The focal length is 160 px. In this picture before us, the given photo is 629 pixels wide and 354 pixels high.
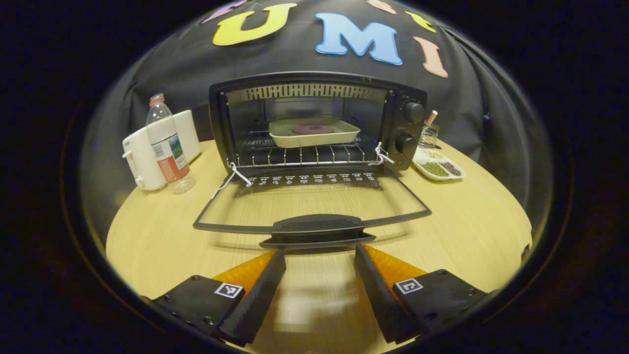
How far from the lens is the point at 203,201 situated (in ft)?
0.772

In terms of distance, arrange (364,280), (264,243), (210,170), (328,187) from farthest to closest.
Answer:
(210,170)
(328,187)
(264,243)
(364,280)

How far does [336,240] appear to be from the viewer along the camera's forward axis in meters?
0.149

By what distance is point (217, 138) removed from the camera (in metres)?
0.212

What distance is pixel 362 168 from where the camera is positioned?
0.917 ft

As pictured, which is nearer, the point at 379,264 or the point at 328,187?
the point at 379,264

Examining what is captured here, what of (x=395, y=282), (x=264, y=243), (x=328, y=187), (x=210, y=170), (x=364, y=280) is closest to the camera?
(x=395, y=282)

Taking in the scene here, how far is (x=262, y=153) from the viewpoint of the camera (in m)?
0.281

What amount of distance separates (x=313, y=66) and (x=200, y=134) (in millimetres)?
518

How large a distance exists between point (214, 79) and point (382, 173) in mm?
638

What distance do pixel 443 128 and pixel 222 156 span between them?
0.894 m

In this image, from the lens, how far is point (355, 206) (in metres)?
0.230

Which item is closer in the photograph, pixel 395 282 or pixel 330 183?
pixel 395 282

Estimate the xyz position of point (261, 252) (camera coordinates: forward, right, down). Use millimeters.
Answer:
(163, -64, 99)

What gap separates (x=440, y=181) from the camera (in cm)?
28.4

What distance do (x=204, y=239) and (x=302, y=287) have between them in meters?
0.153

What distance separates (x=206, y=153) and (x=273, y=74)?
1.285 feet

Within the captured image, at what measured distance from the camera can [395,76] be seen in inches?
16.67

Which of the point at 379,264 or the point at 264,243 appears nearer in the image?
the point at 379,264

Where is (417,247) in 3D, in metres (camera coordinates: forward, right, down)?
(0.159, 0.138, 0.103)

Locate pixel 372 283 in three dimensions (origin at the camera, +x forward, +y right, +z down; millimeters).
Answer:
(81, 40, 81)

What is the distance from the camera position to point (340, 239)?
15.0cm

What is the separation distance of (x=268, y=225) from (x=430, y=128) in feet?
1.784
